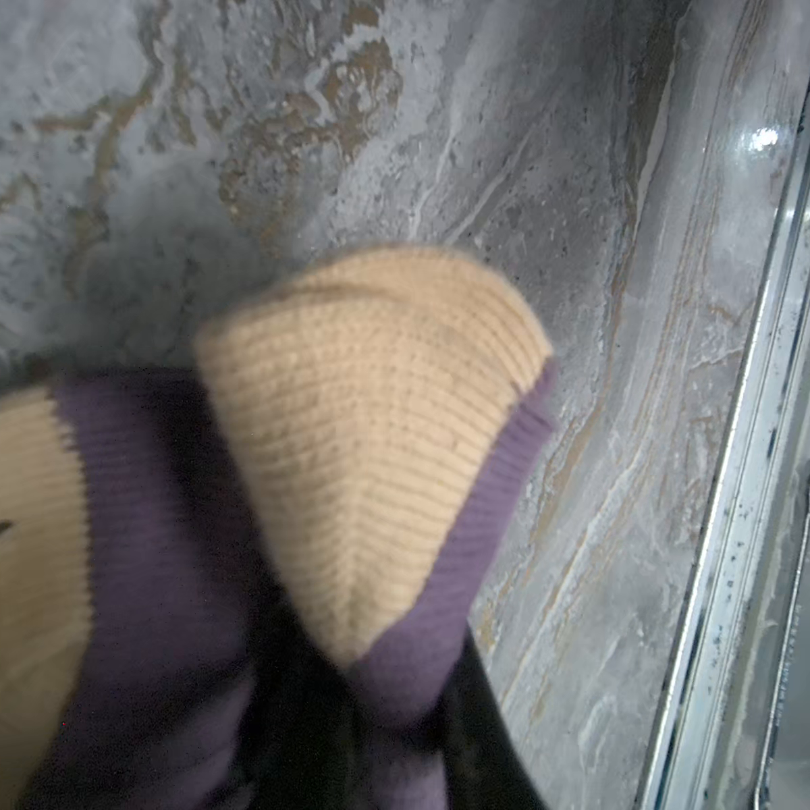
| claw tip to the purple fabric at pixel x=399, y=673 distance | 37 mm. |
